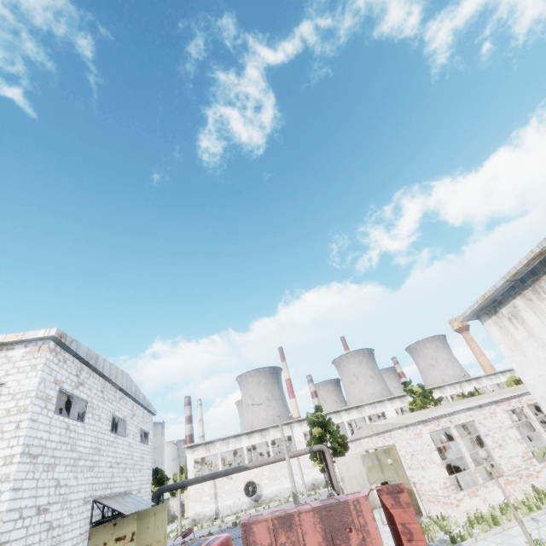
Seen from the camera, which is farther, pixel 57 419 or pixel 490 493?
pixel 490 493

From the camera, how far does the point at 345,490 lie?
2334 centimetres

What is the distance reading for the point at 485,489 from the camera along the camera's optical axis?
634 inches

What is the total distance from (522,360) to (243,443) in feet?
147

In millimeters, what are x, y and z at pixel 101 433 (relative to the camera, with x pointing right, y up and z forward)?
(-9445, -8836, 15000)

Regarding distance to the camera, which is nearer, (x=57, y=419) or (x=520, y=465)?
(x=57, y=419)

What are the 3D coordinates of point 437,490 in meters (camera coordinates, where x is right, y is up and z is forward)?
(9.82, -12.99, 16.33)

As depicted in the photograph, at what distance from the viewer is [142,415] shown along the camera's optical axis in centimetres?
2272

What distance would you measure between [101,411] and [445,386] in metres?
60.8

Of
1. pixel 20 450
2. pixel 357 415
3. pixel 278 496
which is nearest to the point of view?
pixel 20 450

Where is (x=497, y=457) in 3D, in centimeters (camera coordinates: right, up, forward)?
(1414, -1162, 1717)

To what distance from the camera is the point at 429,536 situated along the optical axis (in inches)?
537

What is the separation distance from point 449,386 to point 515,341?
182 feet

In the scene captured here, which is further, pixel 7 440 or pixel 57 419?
pixel 57 419

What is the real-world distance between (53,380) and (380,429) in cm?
2146

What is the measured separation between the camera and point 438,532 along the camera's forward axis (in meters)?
14.5

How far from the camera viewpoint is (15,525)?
855 cm

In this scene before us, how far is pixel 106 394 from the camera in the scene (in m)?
16.2

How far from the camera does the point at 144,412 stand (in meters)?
23.5

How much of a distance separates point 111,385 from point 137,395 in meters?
4.78

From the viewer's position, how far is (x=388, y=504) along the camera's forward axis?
11180 mm

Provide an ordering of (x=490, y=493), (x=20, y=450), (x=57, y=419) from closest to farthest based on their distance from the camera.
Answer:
(x=20, y=450)
(x=57, y=419)
(x=490, y=493)

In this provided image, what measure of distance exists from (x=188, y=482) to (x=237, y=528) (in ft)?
32.1
